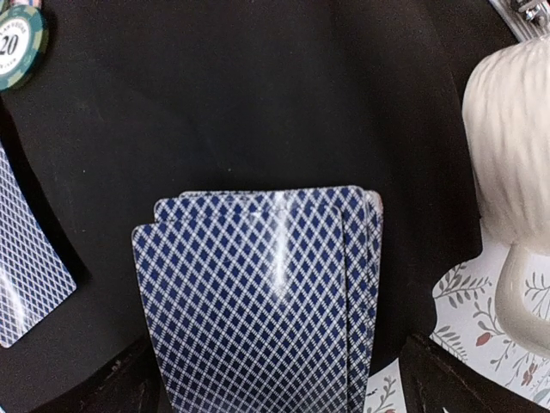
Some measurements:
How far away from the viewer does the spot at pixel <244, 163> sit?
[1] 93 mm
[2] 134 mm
[1]

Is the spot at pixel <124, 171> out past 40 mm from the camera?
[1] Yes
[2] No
[1]

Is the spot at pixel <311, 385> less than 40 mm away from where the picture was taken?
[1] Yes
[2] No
[2]

